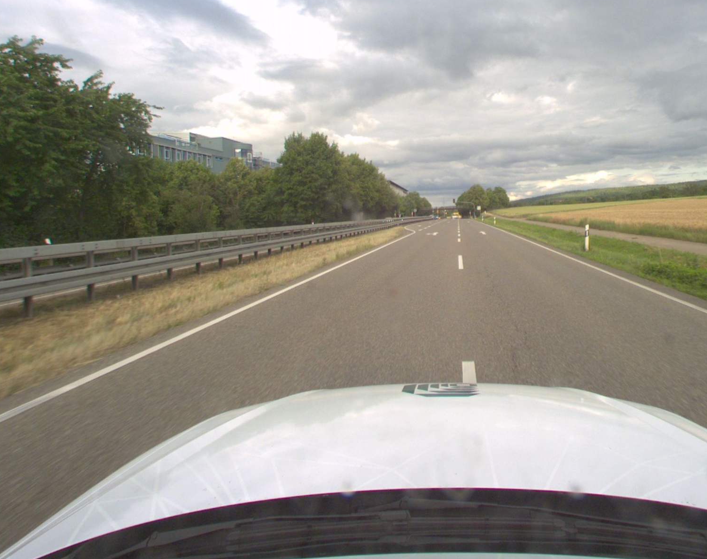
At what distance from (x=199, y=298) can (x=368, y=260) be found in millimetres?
6932

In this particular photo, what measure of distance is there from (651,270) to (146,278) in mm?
12847

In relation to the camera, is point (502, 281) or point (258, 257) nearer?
point (502, 281)

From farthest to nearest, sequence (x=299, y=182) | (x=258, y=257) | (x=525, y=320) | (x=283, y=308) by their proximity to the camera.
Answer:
(x=299, y=182), (x=258, y=257), (x=283, y=308), (x=525, y=320)

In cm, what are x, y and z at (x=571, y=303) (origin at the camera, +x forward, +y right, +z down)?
(715, 358, 41)

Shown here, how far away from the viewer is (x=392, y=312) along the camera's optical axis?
716 cm

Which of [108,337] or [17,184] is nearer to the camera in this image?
[108,337]

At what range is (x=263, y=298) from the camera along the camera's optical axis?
891 cm

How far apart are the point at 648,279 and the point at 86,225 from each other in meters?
27.3

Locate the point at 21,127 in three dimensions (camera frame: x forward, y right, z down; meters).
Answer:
(20.09, -12.91, -6.10)

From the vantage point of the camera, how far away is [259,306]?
824 cm

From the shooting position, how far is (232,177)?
208 feet

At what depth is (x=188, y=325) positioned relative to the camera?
7.09 m

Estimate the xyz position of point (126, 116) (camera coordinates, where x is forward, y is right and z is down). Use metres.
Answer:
(27.60, -12.61, -9.26)

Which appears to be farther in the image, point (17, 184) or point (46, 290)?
point (17, 184)

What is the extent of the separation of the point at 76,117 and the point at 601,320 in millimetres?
25091

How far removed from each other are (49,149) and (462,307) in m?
21.1

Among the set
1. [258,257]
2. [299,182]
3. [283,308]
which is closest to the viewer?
[283,308]

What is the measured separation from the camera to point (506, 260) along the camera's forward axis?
45.4 feet

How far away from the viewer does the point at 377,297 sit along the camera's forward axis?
8.57 metres

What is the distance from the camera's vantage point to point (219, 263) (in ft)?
54.8

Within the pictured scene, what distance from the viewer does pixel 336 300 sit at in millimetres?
8371

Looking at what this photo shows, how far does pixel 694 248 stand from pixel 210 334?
22.4 meters
